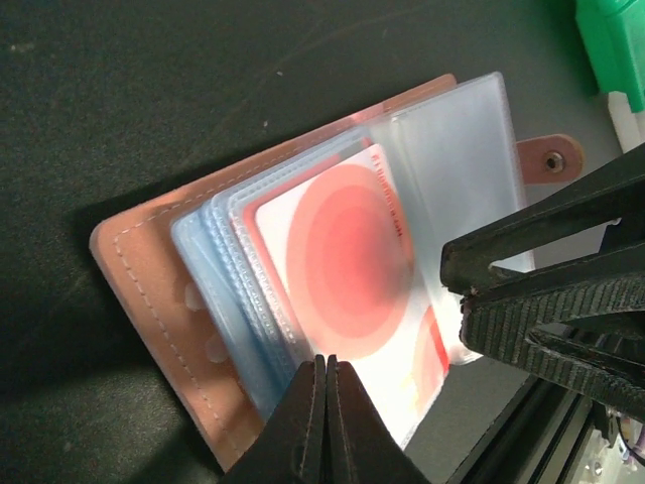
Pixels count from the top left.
Q: Is the gap between the camera and pixel column 73, row 257 smaller than 14 centimetres? Return a boolean.
A: true
Q: how far apart pixel column 218, row 298 and pixel column 254, row 429
A: 3.4 centimetres
Q: How far is pixel column 177, row 273 away from pixel column 386, row 352?
A: 6.6 centimetres
Q: Which is nearer in depth, pixel column 218, row 298 or pixel column 386, row 352?
A: pixel column 218, row 298
